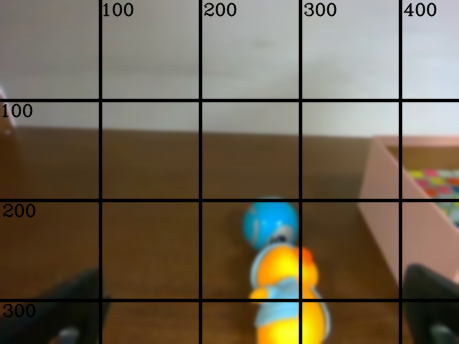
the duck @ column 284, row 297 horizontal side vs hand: right
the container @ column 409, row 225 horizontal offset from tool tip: 0.141 meters to the right
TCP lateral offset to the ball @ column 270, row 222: 0.013 meters to the right
